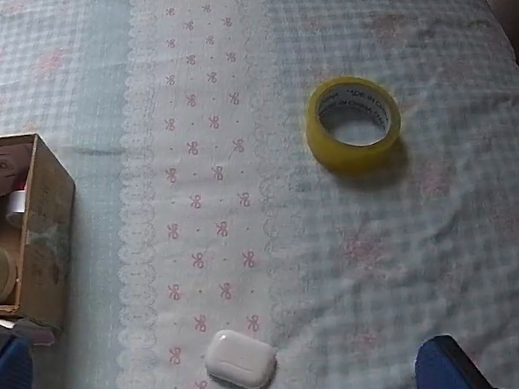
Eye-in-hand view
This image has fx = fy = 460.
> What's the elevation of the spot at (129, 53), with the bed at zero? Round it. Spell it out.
Zero centimetres.
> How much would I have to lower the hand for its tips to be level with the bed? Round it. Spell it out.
Twenty-seven centimetres.
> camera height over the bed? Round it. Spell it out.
Forty centimetres.
